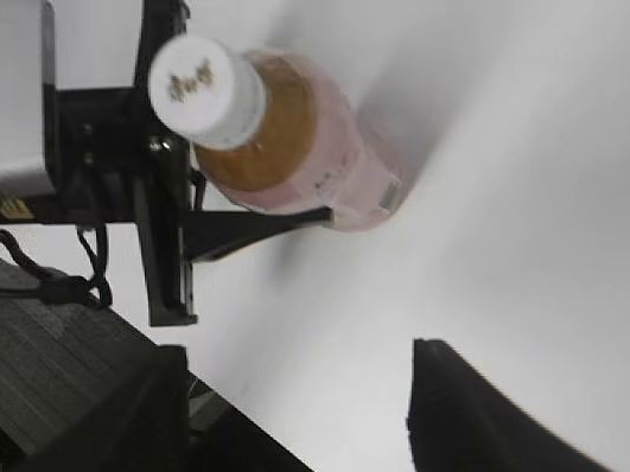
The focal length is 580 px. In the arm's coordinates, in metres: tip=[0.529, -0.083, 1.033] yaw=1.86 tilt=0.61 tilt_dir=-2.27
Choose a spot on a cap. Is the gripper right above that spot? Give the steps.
Cap: pixel (205, 89)
Spot straight below the gripper: (439, 330)
Gap right in the image ~ -0.043 m
Gap up in the image ~ 0.083 m
Image right, in the arm's axes = (cos(yaw), sin(yaw)) = (cos(1.86), sin(1.86)) = (-0.285, 0.958)
Image up, in the arm's axes = (-sin(yaw), cos(yaw)) = (-0.958, -0.285)
Move = gap right * image right + gap up * image up = -0.043 * (-0.285, 0.958) + 0.083 * (-0.958, -0.285) = (-0.067, -0.065) m
Target = tip + move = (0.529, -0.083) + (-0.067, -0.065) = (0.462, -0.148) m
Length of the move = sqrt((-0.067)**2 + (-0.065)**2) = 0.093 m
Lined up (within 0.02 m)? 0.093 >= 0.02, so no
